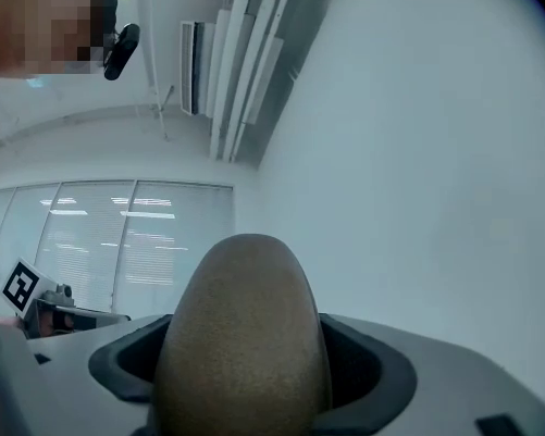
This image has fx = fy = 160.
Now determine: the point at [118, 298] or the point at [351, 287], which is farther from the camera? Answer: The point at [118, 298]
Find out if the point at [202, 167] is farther than 90cm from the camera Answer: Yep
Camera-to-point at [297, 125] range in centimeters? No need to be exact. Answer: 110cm
Depth of the point at [148, 101] from the viewer in centimeters? No need to be exact. Answer: 150cm
